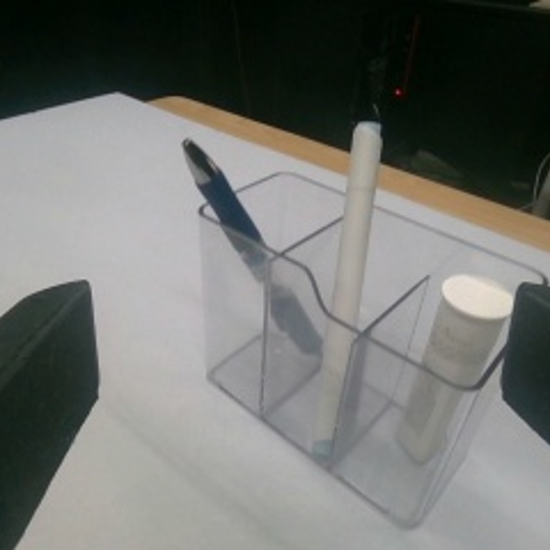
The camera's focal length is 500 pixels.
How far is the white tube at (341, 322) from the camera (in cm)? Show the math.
True size: about 14.5 cm
Endpoints: (323, 457), (370, 123)
Size in pixels = sqrt((370 - 323)^2 + (457 - 123)^2) = 337 px
Distance = focal length * true size / size in pixels = 500 * 14.5 / 337 = 21.5 cm
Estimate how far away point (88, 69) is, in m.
1.162
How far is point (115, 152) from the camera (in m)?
0.518
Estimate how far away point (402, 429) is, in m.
0.180
